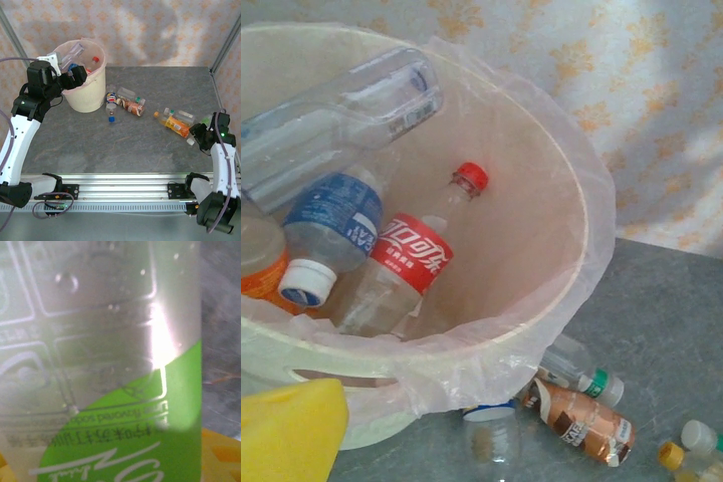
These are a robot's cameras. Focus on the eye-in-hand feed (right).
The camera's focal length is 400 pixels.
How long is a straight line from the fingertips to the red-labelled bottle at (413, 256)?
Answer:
24.0 cm.
